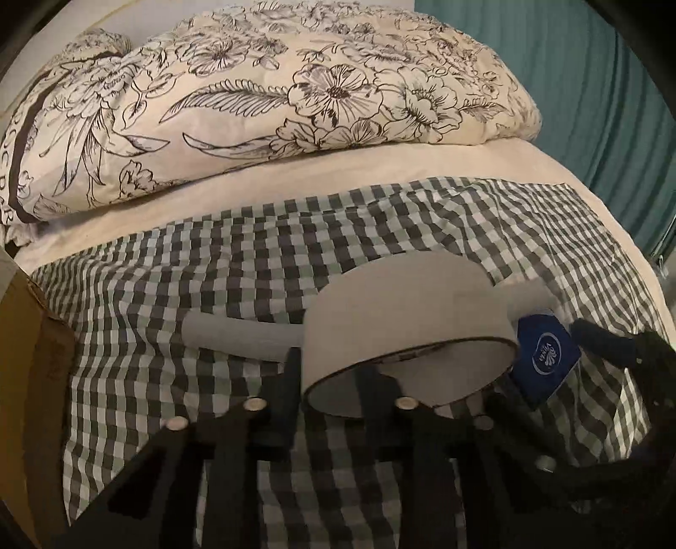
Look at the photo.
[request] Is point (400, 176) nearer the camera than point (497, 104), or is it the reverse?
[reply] Point (400, 176).
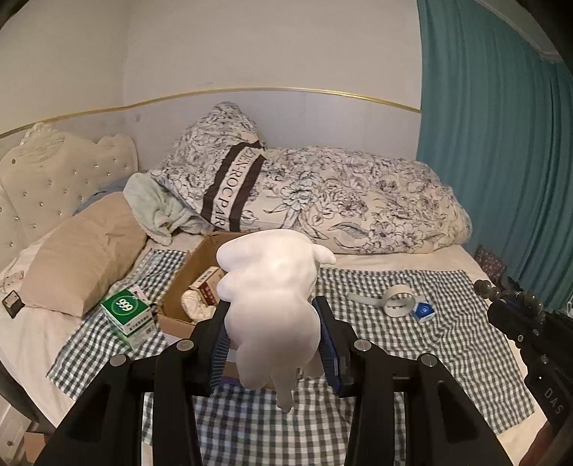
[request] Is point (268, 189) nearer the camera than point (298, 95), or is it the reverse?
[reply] Point (268, 189).
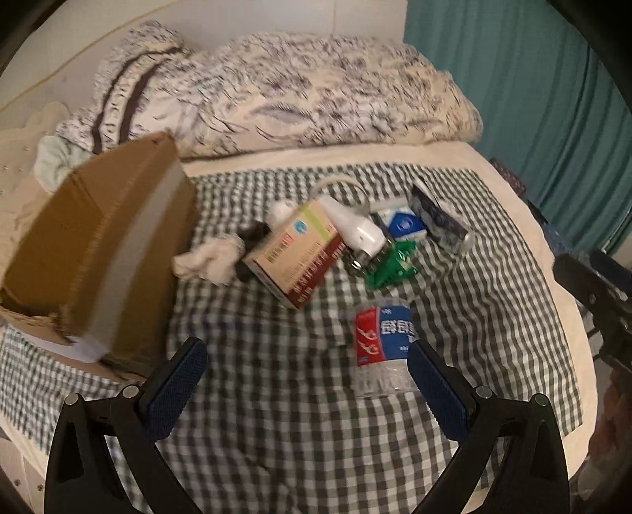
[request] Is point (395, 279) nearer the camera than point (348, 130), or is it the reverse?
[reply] Point (395, 279).
